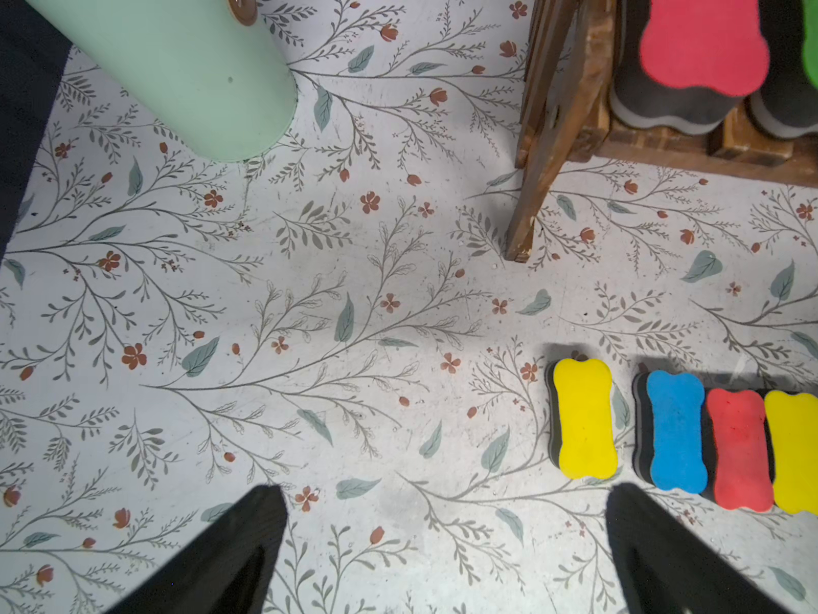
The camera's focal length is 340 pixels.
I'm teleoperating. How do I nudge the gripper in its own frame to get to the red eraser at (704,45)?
Right by 0.077 metres, then up by 0.106 metres, then forward by 0.058 metres.
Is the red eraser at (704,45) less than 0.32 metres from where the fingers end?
Yes.
